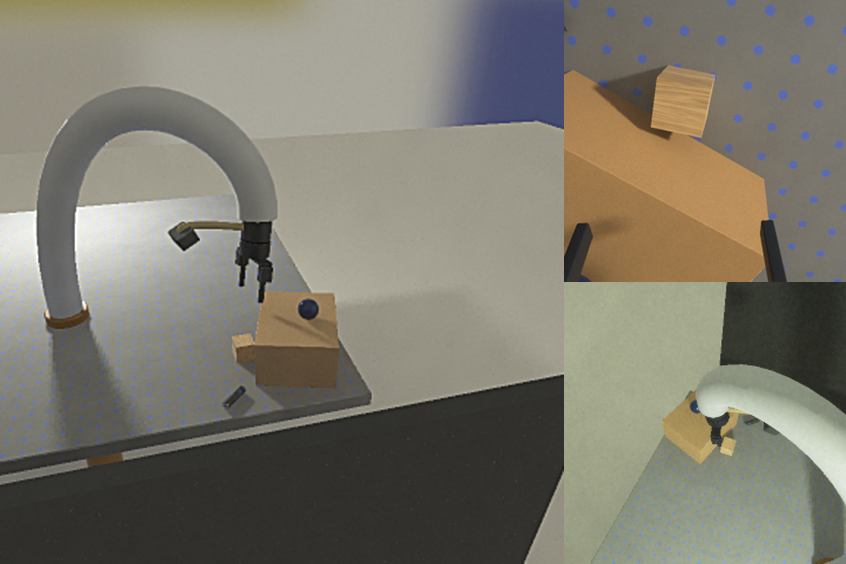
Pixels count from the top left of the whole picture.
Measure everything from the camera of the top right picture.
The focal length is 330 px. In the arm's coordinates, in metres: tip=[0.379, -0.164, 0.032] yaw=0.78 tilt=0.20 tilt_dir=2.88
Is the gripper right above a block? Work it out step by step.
Block: pixel (682, 101)
Where the gripper would land: (704, 123)
Gap right in the picture ≈ -0.011 m
Gap up in the picture ≈ 0.032 m
Picture right, in the arm's axes = (cos(yaw), sin(yaw)) = (cos(0.78), sin(0.78)) = (0.711, 0.703)
Picture up, in the arm's axes = (-sin(yaw), cos(yaw)) = (-0.703, 0.711)
Move = gap right * picture right + gap up * picture up = -0.011 * (0.711, 0.703) + 0.032 * (-0.703, 0.711) = (-0.030, 0.015) m
New position = tip + move = (0.379, -0.164) + (-0.030, 0.015) = (0.349, -0.149) m
Length of the move = sqrt((-0.030)^2 + 0.015^2) = 0.034 m
Lined up (within 0.02 m)? 0.034 >= 0.02, so no
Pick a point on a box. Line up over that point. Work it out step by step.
Box: pixel (634, 207)
Where the gripper would land: (704, 123)
Gap right in the picture ≈ -0.032 m
Gap up in the picture ≈ -0.016 m
Picture right, in the arm's axes = (cos(yaw), sin(yaw)) = (cos(0.78), sin(0.78)) = (0.711, 0.703)
Picture up, in the arm's axes = (-sin(yaw), cos(yaw)) = (-0.703, 0.711)
Move = gap right * picture right + gap up * picture up = -0.032 * (0.711, 0.703) + (-0.016) * (-0.703, 0.711) = (-0.012, -0.034) m
New position = tip + move = (0.379, -0.164) + (-0.012, -0.034) = (0.367, -0.198) m
Length of the move = sqrt((-0.012)^2 + (-0.034)^2) = 0.036 m
Lined up before the move (within 0.02 m)? 0.036 >= 0.02, so no
